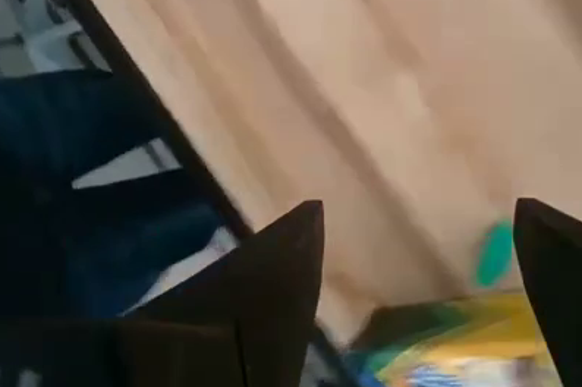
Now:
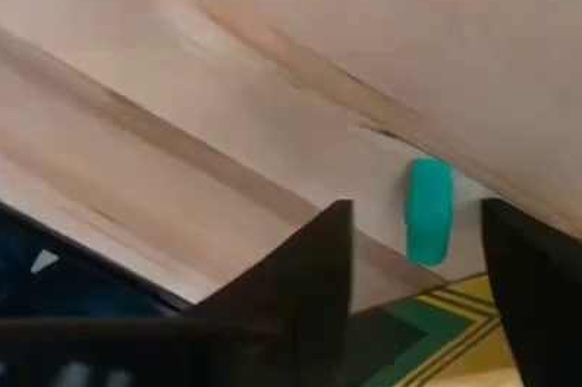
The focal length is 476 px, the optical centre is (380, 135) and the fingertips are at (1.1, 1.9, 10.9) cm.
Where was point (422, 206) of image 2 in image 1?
[490, 250]
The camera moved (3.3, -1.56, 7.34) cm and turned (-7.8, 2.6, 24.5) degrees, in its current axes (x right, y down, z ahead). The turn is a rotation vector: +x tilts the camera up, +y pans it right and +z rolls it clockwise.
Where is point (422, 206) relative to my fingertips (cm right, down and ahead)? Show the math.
Same point in image 1: (490, 250)
Lens distortion: small
Corrected for the turn = (490, 250) rotated by (7.8, -2.6, -24.5) degrees = (490, 135)
Shift in y = 135 - 206 = -71 px
Pixels from centre = 135 - 135 = 0 px
Depth = (focal length * move down - pixels from centre * move ahead) / shift = (476 * (-1.56) - 0 * 7.34) / (-71) = (-742.56 - 0) / (-71) = -742.56 / (-71) = 10.5 cm
Right of the camera = (x - centre x) * depth / focal length = (422 - 380) * 10.5 / 476 = 0.9 cm
Down from the camera = (y - centre y) * depth / focal length = (206 - 135) * 10.5 / 476 = 1.6 cm
From the fingertips = (right, down, depth) - fingertips = (0.9, 1.6, 10.5) - (1.1, 1.9, 10.9) = (-0.2, -0.3, -0.4) cm
Would the fingertips close on that exact spot? yes
